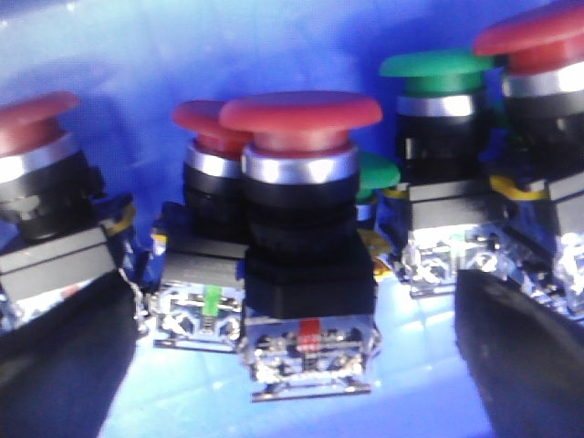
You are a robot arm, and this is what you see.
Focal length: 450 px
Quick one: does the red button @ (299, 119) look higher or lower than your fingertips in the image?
higher
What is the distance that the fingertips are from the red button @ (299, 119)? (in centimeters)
roughly 5.4cm
